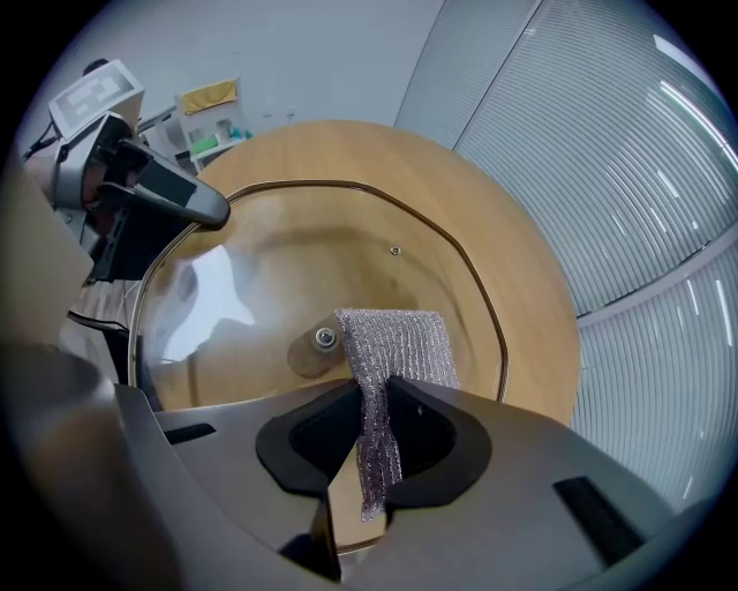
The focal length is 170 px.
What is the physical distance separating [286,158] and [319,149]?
0.08 meters

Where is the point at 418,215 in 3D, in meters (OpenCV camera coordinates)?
(0.072, -0.133, 0.275)

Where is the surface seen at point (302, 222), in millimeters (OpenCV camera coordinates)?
(-97, -96, 213)

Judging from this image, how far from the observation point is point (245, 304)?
6.14 inches

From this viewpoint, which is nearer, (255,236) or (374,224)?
(255,236)

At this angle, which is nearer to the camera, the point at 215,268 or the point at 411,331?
the point at 411,331

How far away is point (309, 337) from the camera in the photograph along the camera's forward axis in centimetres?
16.1

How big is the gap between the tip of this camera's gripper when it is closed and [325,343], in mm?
70

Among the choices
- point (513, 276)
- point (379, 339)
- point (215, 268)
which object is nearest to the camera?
point (379, 339)

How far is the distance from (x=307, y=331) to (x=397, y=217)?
8.31 inches

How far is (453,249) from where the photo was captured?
0.26 m

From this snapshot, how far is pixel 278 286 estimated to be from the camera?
6.80 inches

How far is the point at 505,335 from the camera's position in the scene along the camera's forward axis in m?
0.22

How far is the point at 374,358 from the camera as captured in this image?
0.10 m

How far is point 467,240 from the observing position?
0.935 feet

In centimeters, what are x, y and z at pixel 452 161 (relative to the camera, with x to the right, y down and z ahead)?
(25.8, -44.4, 47.0)

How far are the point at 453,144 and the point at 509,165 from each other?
43.0 cm

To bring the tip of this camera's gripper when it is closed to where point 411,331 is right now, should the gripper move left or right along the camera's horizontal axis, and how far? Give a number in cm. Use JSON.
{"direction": "right", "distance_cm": 3.1}

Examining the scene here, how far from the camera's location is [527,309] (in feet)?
0.86

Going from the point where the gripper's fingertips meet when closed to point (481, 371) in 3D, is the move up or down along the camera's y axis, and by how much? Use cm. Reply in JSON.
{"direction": "down", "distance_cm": 4.5}

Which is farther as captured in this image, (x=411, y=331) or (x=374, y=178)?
(x=374, y=178)

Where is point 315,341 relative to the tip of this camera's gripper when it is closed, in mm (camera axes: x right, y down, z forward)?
(-51, -7, 55)

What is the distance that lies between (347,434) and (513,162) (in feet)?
3.15

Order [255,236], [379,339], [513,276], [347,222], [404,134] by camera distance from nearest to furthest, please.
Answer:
[379,339] < [255,236] < [347,222] < [513,276] < [404,134]

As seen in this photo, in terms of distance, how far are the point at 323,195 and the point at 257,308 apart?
0.19 metres

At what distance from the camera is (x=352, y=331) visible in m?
0.10

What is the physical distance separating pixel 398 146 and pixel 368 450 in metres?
0.61
